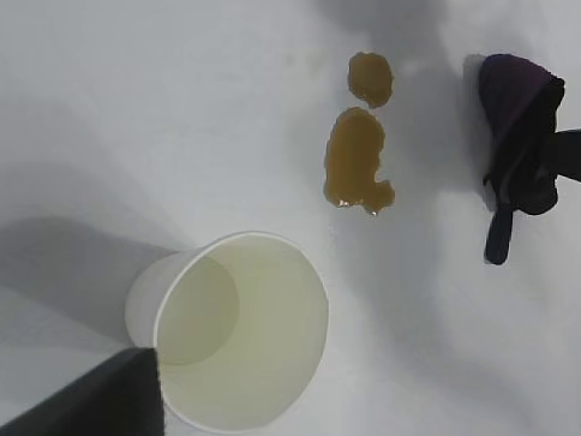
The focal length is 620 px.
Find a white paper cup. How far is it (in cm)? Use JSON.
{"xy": [233, 310], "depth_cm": 28.6}
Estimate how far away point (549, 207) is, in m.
0.379
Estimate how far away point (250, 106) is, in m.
0.292
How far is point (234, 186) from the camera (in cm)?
28.9
